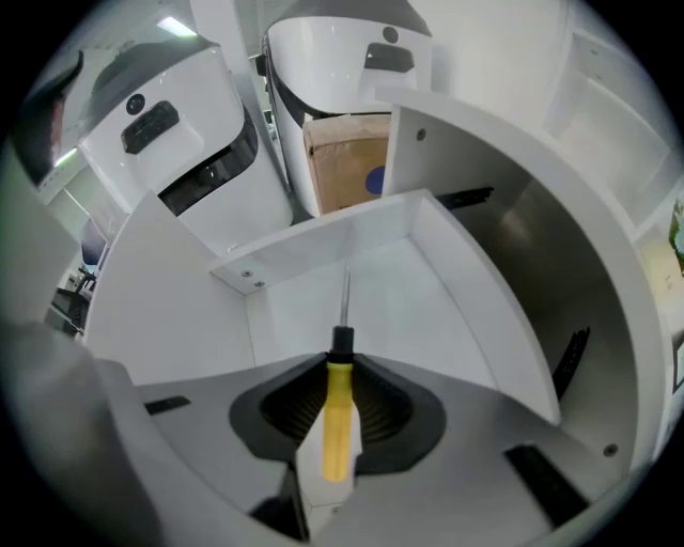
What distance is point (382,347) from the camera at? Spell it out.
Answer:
eighteen centimetres
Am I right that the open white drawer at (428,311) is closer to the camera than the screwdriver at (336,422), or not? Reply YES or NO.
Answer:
NO
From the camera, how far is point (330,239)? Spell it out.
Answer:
twenty centimetres
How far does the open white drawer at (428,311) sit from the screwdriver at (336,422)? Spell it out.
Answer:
seventeen centimetres
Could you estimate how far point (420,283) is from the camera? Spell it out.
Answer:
twenty-one centimetres
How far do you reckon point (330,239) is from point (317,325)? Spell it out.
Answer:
eleven centimetres
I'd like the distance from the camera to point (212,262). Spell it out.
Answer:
seventeen centimetres
